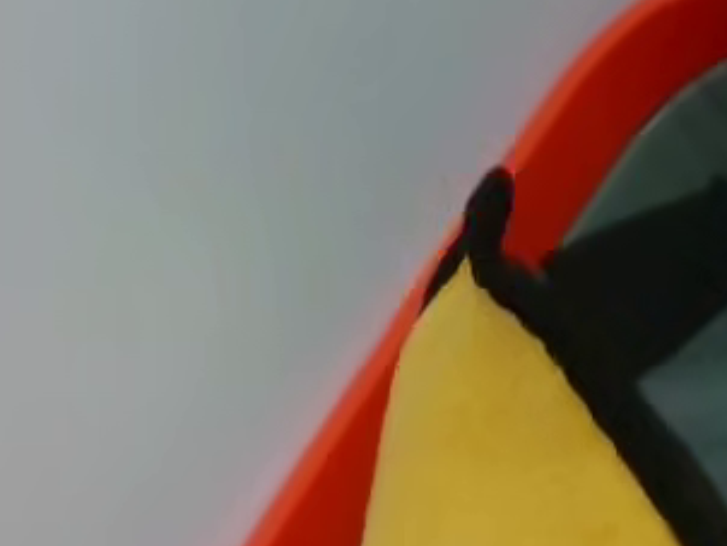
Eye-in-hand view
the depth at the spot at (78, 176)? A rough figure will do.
That's 323 millimetres.
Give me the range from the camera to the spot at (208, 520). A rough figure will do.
Looks like 338 millimetres.
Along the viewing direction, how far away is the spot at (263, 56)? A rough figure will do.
Around 350 millimetres.
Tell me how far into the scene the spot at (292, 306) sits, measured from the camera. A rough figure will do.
Roughly 354 millimetres.
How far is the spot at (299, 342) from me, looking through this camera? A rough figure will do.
About 353 millimetres from the camera.
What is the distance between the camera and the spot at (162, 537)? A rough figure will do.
It's 332 millimetres away.
